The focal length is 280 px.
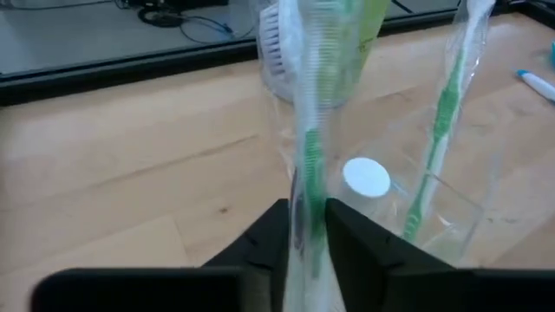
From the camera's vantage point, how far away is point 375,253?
2.53 inches

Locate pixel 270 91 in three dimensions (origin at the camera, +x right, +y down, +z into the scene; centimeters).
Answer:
(-0.9, -7.3, 30.5)

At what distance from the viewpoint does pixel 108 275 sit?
36mm

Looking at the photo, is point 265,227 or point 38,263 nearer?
point 265,227

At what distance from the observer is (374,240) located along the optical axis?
71mm

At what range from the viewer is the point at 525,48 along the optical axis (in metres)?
0.454

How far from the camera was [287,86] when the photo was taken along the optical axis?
0.283m

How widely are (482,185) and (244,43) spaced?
28.9 cm

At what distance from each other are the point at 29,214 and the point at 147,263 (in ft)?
0.306

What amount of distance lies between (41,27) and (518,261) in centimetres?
250.4

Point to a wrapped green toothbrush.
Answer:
[438,130]

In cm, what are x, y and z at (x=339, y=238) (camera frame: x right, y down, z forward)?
(1.8, 2.5, 8.7)

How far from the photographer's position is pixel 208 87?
0.300m

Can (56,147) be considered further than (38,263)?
Yes

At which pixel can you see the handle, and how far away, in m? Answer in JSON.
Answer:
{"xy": [305, 212], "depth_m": 0.104}

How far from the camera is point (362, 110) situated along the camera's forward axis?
30.7 centimetres

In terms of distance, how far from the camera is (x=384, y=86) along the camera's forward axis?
341 mm

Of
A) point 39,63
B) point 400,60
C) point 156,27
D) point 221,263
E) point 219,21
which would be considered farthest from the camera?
point 219,21

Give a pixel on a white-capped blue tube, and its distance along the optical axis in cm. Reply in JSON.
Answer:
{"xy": [366, 177], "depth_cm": 12.8}

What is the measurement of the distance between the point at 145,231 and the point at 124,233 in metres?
0.014
